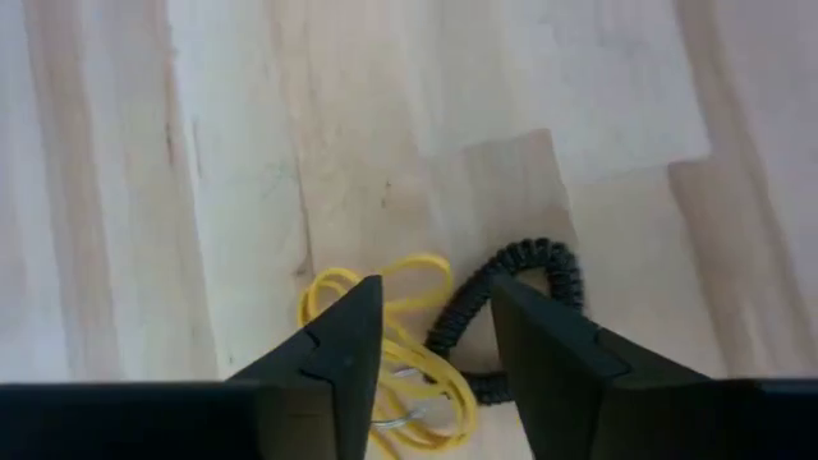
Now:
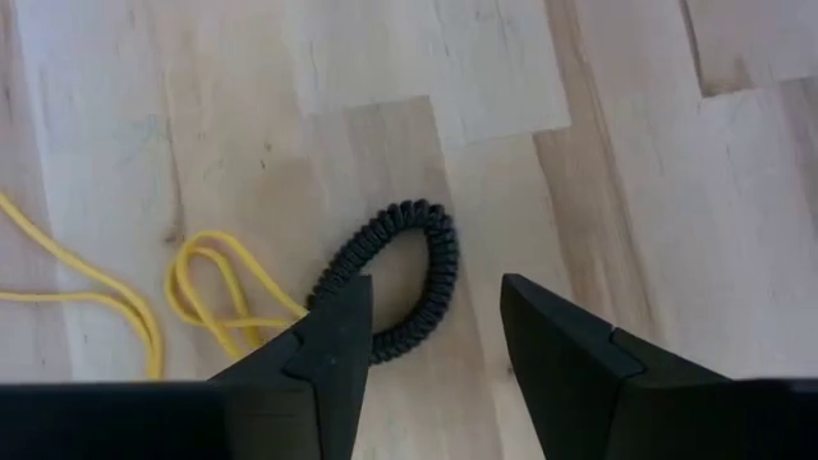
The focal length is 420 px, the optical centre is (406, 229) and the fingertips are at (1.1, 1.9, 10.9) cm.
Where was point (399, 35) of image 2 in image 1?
[516, 68]
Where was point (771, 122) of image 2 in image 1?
out of view
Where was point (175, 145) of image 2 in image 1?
[304, 185]
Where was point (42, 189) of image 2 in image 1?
[195, 227]
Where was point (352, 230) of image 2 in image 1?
[472, 268]
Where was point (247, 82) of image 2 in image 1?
[367, 125]
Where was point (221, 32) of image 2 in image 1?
[343, 79]
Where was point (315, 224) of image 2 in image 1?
[435, 261]
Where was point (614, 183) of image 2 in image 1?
[766, 217]
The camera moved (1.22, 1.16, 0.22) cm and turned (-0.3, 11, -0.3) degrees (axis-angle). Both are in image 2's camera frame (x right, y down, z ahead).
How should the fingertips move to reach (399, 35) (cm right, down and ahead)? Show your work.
In image 1: (516, 68)
Lens distortion: small
Without the rotation = (516, 68) rotated by (0.3, -11, 0.3) degrees = (434, 71)
Shift in y = 71 - 35 = 36 px
Pixels from centre = 71 - 229 = -158 px
Depth = (focal length · move down - pixels from centre · move ahead) / shift = (420 · 1.16 - (-158) · 0.22) / 36 = (487.2 - (-34.76)) / 36 = 521.96 / 36 = 14.5 cm
Right of the camera = (x - centre x) · depth / focal length = (399 - 406) · 14.5 / 420 = -0.2 cm
Down from the camera = (y - centre y) · depth / focal length = (35 - 229) · 14.5 / 420 = -6.7 cm
Offset = (right, down, depth) - fingertips = (-0.2, -6.7, 14.5) - (1.1, 1.9, 10.9) = (-1.3, -8.6, 3.6) cm
Between the fingers? no
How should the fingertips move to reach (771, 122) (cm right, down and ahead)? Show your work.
In image 1: out of view, so can't triangulate
Depth by eye ≈ 13.5 cm
Right of the camera ≈ 11.9 cm
Down from the camera ≈ -3.5 cm
Offset = (right, down, depth) - fingertips = (11.9, -3.5, 13.5) - (1.1, 1.9, 10.9) = (10.8, -5.4, 2.6) cm
Between the fingers? no
